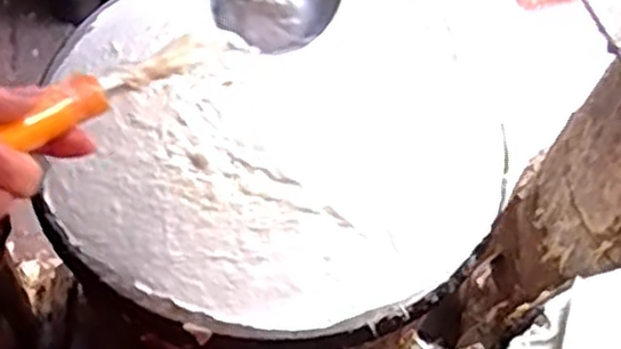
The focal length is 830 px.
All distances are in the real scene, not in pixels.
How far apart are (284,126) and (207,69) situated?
78 mm

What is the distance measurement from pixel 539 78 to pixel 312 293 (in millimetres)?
1951

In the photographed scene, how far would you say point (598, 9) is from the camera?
0.80 meters

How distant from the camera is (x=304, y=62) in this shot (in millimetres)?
712

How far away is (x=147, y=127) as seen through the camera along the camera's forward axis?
65.2 centimetres

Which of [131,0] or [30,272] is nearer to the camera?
[131,0]

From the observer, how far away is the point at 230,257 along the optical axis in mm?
597

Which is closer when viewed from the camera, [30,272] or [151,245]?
[151,245]

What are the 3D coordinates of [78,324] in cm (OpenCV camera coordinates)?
(-24.6, 15.9, 86.7)

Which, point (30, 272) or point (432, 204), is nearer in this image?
point (432, 204)

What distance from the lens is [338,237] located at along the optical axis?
0.62 metres

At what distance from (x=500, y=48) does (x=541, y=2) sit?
0.16m

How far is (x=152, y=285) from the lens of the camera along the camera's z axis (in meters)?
0.58

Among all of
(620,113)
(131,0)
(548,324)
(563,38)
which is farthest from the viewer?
(563,38)

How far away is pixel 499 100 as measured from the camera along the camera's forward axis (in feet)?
7.95

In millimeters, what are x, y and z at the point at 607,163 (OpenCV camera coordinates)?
(322, -12, 916)

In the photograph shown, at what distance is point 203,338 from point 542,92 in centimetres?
199.9

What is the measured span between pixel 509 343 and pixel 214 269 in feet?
0.71

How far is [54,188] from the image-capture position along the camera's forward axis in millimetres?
617

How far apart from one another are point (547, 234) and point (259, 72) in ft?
1.80

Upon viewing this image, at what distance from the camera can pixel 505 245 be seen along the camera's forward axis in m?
1.18

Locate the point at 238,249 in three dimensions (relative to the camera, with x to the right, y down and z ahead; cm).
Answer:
(-5.3, 5.4, 60.0)

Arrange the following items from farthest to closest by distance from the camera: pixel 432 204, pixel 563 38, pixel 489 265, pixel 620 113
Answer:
pixel 563 38 > pixel 489 265 > pixel 620 113 > pixel 432 204
